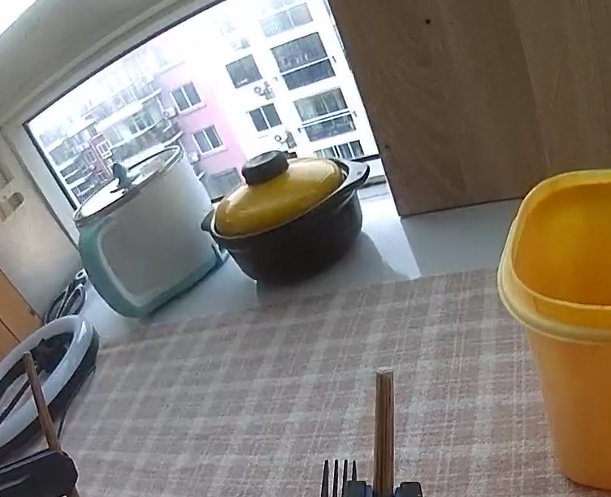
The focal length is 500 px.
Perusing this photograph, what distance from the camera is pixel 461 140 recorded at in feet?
1.656

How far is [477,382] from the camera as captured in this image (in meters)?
0.323

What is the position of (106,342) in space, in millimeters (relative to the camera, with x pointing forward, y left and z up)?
(620, 267, -111)

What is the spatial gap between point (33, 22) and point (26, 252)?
1.290 ft

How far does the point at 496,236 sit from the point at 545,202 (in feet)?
0.802

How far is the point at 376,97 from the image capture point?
51.6 cm

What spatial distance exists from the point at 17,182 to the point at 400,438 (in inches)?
31.83

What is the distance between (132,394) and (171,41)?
49.1cm

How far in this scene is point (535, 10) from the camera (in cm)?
41.5

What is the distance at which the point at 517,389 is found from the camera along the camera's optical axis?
0.996ft

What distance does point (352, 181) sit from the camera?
50.5 centimetres

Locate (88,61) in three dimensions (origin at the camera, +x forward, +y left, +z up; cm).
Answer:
(66.2, 32.3, 29.1)

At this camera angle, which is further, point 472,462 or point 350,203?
point 350,203

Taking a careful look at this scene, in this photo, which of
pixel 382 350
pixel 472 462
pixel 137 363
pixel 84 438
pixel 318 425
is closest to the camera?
pixel 472 462

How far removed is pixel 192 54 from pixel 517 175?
474 millimetres

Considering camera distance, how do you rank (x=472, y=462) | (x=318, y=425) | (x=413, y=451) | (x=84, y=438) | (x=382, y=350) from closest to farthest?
(x=472, y=462)
(x=413, y=451)
(x=318, y=425)
(x=382, y=350)
(x=84, y=438)

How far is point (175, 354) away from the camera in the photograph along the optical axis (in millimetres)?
519

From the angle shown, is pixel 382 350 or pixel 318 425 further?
pixel 382 350

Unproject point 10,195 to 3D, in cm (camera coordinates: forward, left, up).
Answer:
(78.5, 52.6, 12.2)

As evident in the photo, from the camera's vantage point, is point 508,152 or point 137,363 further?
point 137,363

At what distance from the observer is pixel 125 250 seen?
1.899ft

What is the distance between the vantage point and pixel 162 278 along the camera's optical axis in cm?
61.4

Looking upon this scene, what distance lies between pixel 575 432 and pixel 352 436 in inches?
6.66
